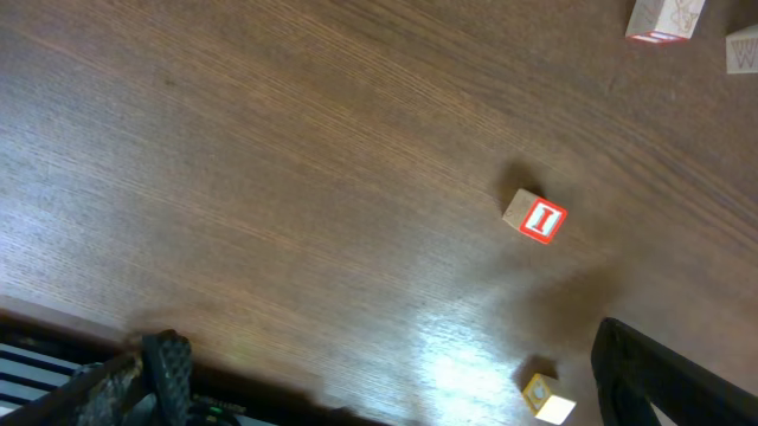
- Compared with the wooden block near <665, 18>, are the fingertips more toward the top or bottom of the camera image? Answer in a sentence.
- The fingertips are nearer the bottom of the camera image than the wooden block near <665, 18>.
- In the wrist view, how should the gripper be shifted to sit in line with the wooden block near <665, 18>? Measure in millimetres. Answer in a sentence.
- To point right at the wooden block near <665, 18>, I need to shift 197 mm right and 78 mm up.
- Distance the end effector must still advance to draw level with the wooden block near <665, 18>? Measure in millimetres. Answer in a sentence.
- Along where the gripper points, the separation between its tips and the wooden block near <665, 18> is 225 mm.
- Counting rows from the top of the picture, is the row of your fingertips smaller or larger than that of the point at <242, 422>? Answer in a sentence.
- The row number is smaller for the fingertips.
